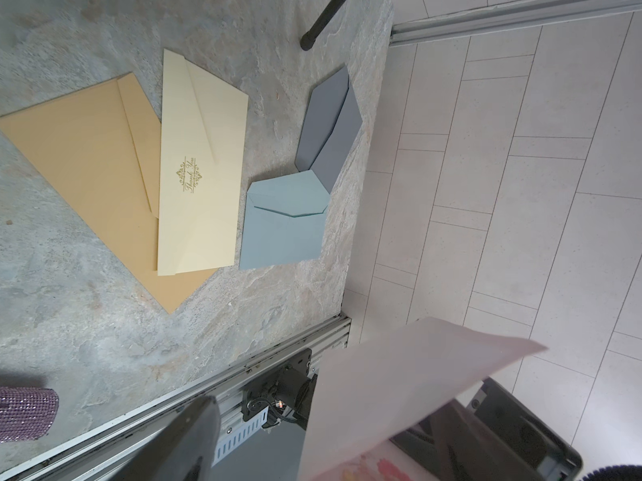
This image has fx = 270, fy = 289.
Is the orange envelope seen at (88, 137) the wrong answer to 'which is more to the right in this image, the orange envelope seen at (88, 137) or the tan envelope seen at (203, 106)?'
yes
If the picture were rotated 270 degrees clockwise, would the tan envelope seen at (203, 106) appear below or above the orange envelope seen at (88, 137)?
above
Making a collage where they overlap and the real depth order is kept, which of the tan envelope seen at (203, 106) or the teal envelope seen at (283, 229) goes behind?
the teal envelope
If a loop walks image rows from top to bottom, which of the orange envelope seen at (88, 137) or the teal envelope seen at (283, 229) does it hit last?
the teal envelope
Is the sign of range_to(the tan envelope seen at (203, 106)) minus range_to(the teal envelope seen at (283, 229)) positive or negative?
negative
